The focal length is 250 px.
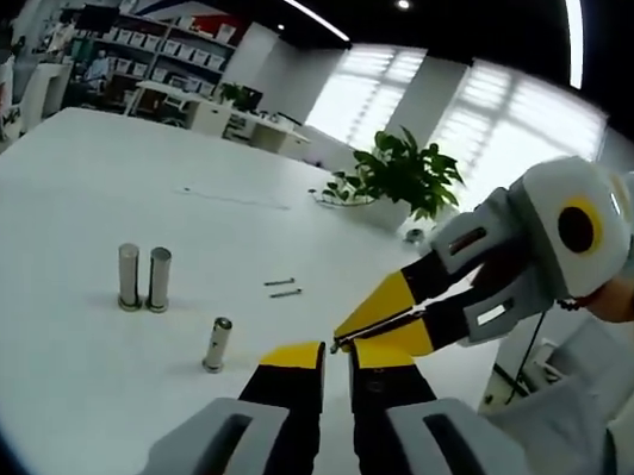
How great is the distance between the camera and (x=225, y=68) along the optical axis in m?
4.082

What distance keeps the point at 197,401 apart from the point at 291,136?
348.1 cm

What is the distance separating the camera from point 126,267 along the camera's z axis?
167 millimetres

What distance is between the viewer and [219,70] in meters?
4.039

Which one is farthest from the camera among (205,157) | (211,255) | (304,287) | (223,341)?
(205,157)

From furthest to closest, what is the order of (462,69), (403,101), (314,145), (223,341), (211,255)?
(314,145), (403,101), (462,69), (211,255), (223,341)

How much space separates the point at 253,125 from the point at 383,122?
2472mm

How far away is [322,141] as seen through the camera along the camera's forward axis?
3829 millimetres

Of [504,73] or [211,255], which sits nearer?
[211,255]

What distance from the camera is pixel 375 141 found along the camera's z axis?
0.889 meters

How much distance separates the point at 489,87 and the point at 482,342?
3.110m

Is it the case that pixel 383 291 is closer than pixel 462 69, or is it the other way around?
pixel 383 291

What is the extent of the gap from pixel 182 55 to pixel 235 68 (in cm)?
120.5

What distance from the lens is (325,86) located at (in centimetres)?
400.4

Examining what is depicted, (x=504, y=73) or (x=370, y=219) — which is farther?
(x=504, y=73)

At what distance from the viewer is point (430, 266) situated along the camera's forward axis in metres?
0.121

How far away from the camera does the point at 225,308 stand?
10.15 inches

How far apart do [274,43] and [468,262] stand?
19.980 feet

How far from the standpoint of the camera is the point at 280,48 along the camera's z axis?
4.436 meters

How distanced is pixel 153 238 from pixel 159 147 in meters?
0.441

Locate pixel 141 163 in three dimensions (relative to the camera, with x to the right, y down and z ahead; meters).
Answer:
(-0.390, -0.157, 0.438)

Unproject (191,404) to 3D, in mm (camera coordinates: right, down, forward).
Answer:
(-100, 131, 147)

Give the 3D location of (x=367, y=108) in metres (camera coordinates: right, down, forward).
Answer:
(0.723, -1.883, 3.291)
